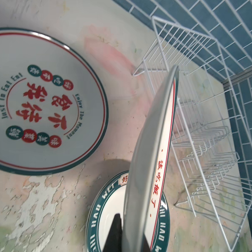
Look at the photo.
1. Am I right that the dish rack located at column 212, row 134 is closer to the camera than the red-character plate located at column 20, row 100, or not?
No.
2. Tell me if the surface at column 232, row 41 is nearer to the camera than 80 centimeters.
Yes.
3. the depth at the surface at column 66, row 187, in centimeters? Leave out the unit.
23.1
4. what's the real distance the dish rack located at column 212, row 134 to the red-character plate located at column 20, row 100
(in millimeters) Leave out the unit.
622
